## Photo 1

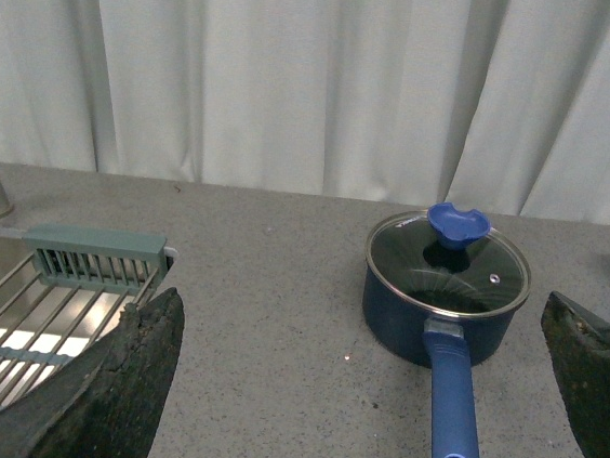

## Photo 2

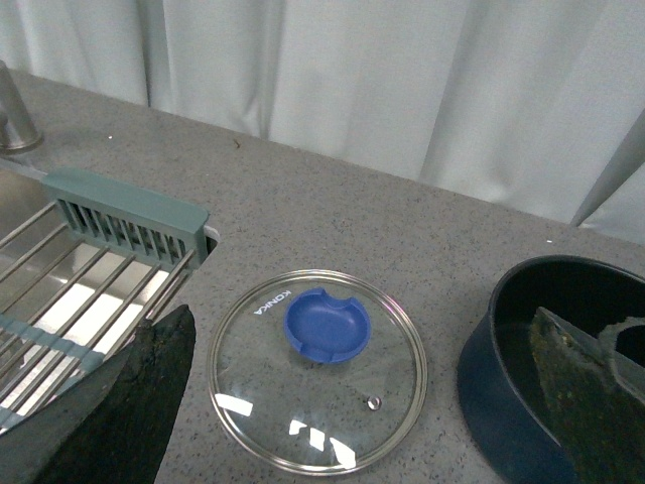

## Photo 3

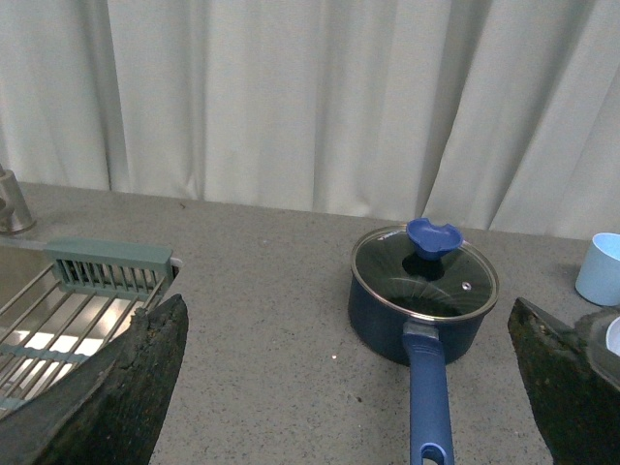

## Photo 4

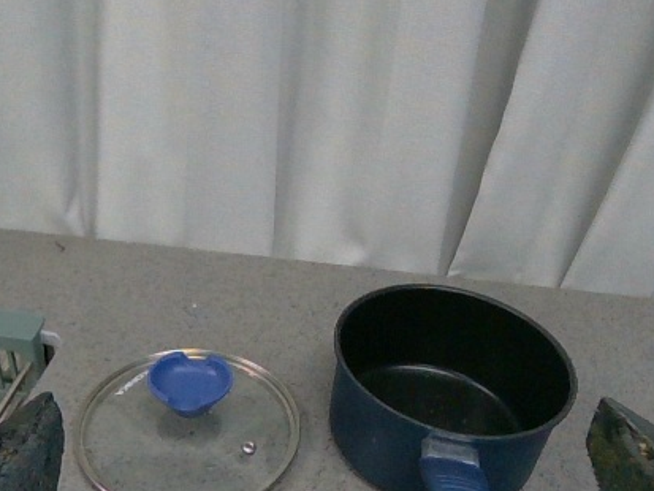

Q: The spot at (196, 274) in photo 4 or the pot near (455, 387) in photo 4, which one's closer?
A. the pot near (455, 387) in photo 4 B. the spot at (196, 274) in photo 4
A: A
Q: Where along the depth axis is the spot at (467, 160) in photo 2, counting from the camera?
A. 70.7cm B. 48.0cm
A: B
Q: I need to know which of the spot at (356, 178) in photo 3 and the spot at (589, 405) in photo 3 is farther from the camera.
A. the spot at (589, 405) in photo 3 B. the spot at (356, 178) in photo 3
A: B
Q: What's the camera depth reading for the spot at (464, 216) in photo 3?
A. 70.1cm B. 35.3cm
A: A
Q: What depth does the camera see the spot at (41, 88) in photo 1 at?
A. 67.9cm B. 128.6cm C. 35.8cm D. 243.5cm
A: A
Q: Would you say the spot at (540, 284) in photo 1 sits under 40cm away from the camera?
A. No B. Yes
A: A
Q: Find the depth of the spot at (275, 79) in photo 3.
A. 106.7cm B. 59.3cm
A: B
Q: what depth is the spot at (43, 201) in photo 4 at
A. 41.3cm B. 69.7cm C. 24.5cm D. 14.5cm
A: B
